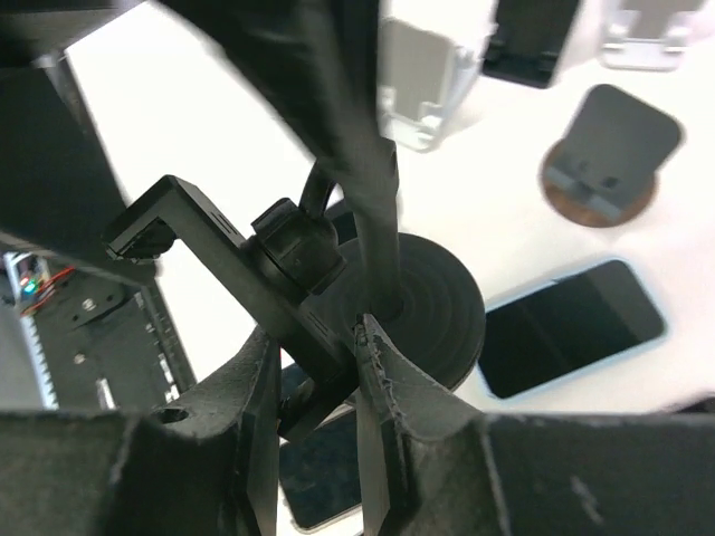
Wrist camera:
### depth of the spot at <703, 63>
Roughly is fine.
Close to 46 centimetres.

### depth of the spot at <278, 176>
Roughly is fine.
Close to 48 centimetres.

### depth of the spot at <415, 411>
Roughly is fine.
Close to 8 centimetres.

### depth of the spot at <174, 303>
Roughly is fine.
Close to 46 centimetres.

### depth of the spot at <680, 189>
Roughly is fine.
Close to 43 centimetres.

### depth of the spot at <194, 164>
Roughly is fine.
Close to 50 centimetres.

